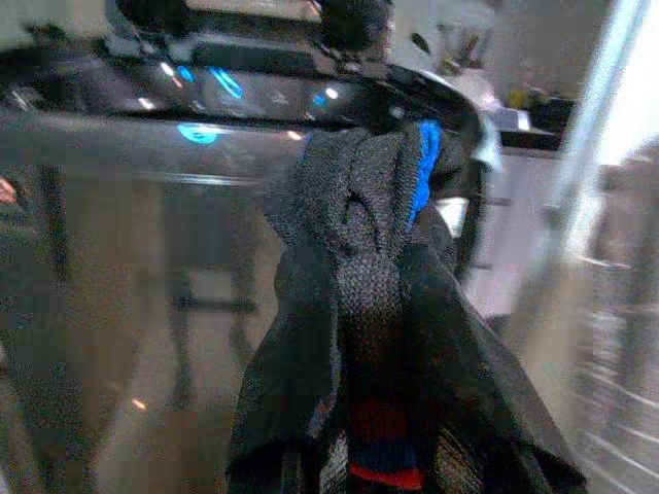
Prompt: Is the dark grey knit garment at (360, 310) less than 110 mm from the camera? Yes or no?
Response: Yes

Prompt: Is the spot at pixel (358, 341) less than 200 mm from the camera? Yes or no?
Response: Yes

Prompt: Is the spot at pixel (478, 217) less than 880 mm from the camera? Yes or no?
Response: Yes

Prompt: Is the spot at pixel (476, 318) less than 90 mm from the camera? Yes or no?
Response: Yes

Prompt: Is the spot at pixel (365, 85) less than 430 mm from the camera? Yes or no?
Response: No

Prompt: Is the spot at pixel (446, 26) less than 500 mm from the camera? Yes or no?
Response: No

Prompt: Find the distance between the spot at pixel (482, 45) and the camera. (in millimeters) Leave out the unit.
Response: 1097

